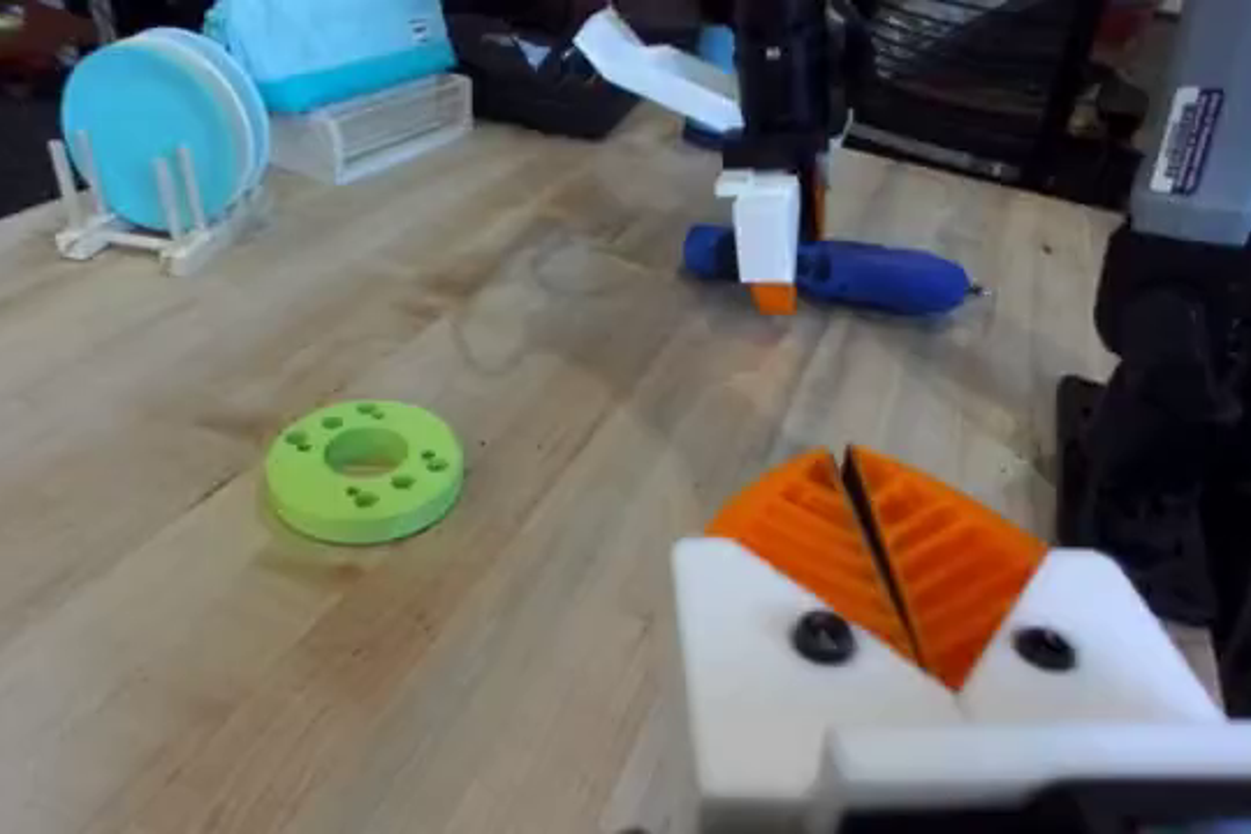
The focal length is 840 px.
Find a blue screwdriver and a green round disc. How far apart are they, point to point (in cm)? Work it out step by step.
Blue screwdriver: pixel (904, 281), depth: about 59.9 cm
Green round disc: pixel (362, 466), depth: about 41.1 cm
Offset in the image plane: about 34.5 cm
Depth offset = 59.9 - 41.1 = 18.8 cm
Straight-line distance = sqrt(offset in the image plane^2 + depth offset^2) = sqrt(34.5^2 + 18.8^2) = 39.3 cm
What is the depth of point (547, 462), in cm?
43.8
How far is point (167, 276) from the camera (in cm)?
54.1
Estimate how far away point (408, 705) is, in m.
0.316
